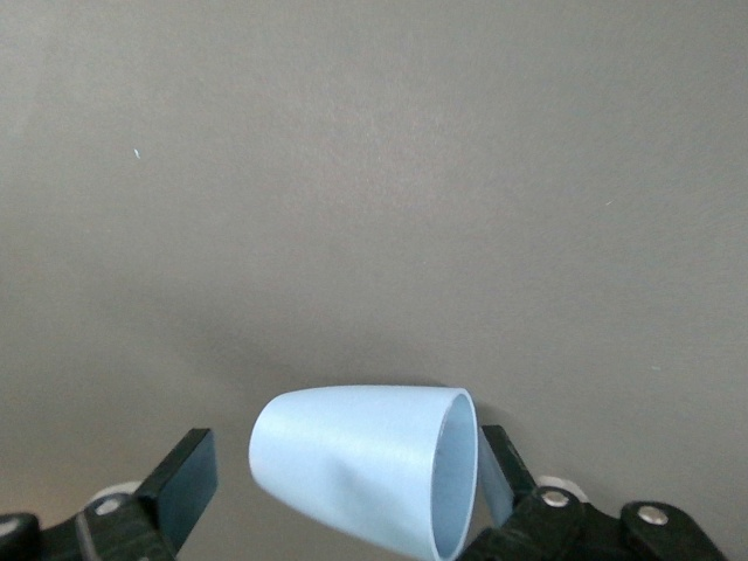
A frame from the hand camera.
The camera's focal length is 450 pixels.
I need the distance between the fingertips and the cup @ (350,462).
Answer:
around 4.2 cm
